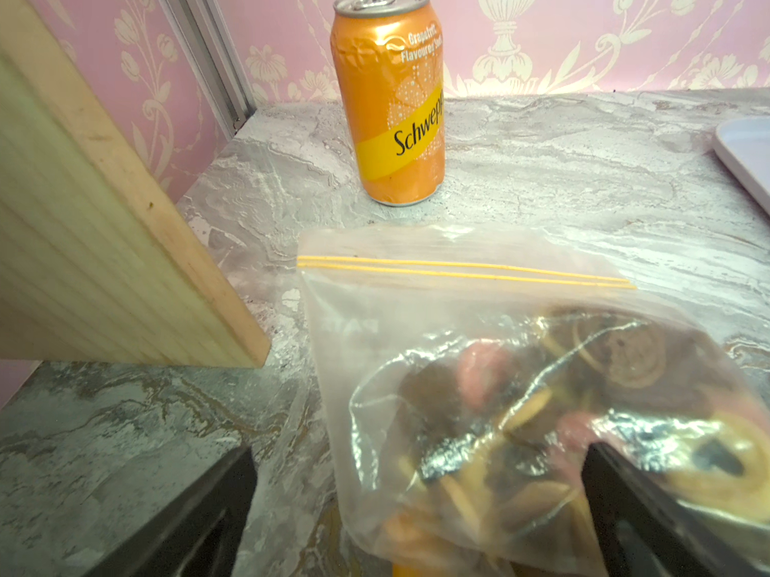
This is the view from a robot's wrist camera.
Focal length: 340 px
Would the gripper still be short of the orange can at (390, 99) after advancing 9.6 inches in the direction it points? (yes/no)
No
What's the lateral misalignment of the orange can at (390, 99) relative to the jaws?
Left: 0.6 inches
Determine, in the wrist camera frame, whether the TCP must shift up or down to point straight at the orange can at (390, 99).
Up
